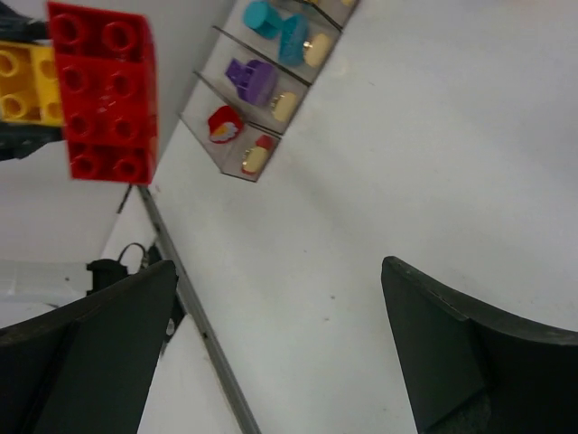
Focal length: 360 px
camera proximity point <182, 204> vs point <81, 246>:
point <182, 204>
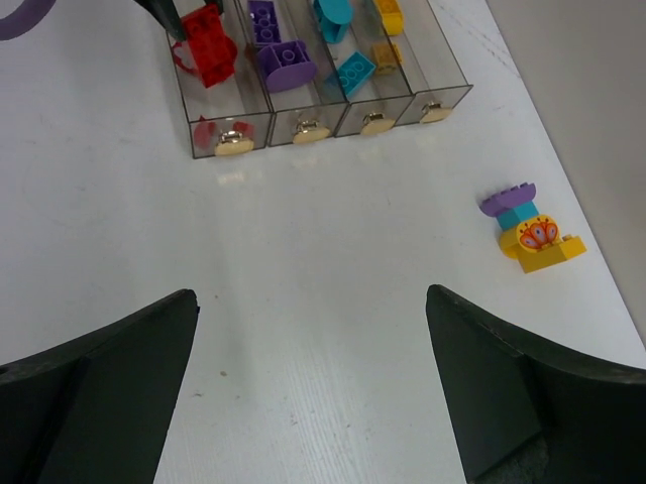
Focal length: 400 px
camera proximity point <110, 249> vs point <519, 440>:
point <519, 440>
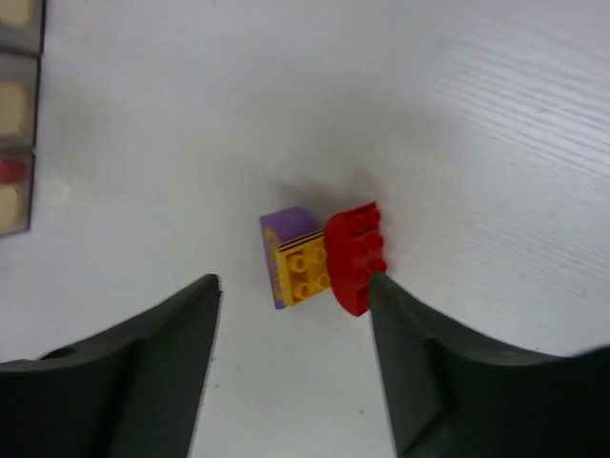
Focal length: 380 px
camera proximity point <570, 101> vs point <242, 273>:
point <570, 101>
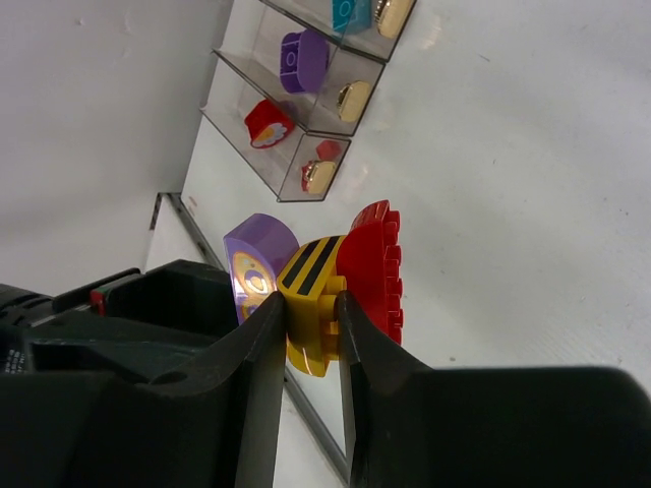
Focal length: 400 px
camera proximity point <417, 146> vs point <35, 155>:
point <417, 146>
